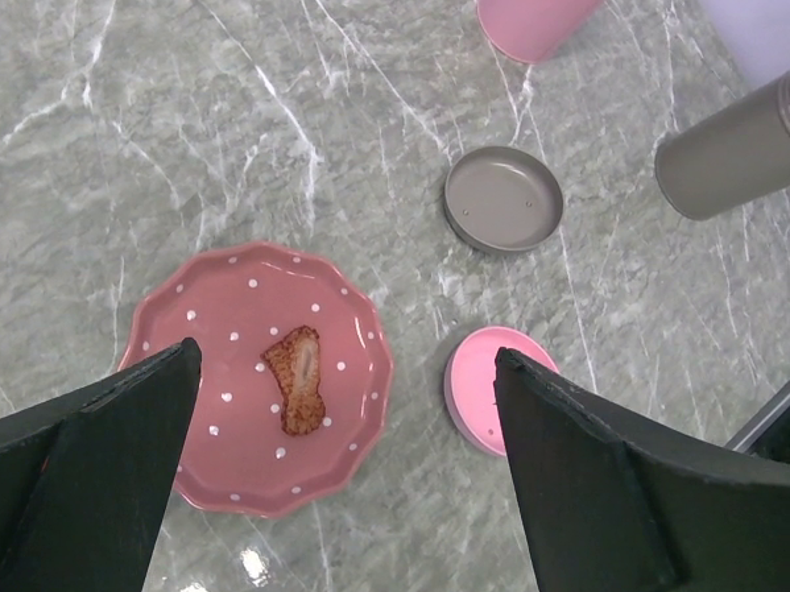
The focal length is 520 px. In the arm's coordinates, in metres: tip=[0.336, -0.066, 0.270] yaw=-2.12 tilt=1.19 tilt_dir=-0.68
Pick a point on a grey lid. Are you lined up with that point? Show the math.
Grey lid: pixel (504, 201)
Where the gripper would land if lowered straight down: (250, 410)
Error right in the image ≈ 0.223 m
Error up in the image ≈ 0.206 m
Image right, in the arm's axes = (cos(yaw), sin(yaw)) = (cos(-2.12), sin(-2.12)) = (-0.522, -0.853)
Image up, in the arm's axes = (-sin(yaw), cos(yaw)) = (0.853, -0.522)
Move = error right * image right + error up * image up = 0.223 * (-0.522, -0.853) + 0.206 * (0.853, -0.522) = (0.059, -0.298) m
Goal = tip + move = (0.336, -0.066) + (0.059, -0.298) = (0.395, -0.364) m
Distance to move = sqrt(0.059^2 + (-0.298)^2) = 0.304 m
Lined up (within 0.02 m)? 0.304 >= 0.02, so no
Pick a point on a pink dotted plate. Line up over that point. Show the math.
Pink dotted plate: pixel (238, 299)
Where the gripper would land if lowered straight down: (250, 410)
Error right in the image ≈ -0.016 m
Error up in the image ≈ 0.082 m
Image right, in the arm's axes = (cos(yaw), sin(yaw)) = (cos(-2.12), sin(-2.12)) = (-0.522, -0.853)
Image up, in the arm's axes = (-sin(yaw), cos(yaw)) = (0.853, -0.522)
Move = error right * image right + error up * image up = -0.016 * (-0.522, -0.853) + 0.082 * (0.853, -0.522) = (0.078, -0.029) m
Goal = tip + move = (0.336, -0.066) + (0.078, -0.029) = (0.414, -0.095) m
Distance to move = sqrt(0.078^2 + (-0.029)^2) = 0.083 m
Lined up before moving (within 0.02 m)? 0.083 >= 0.02, so no
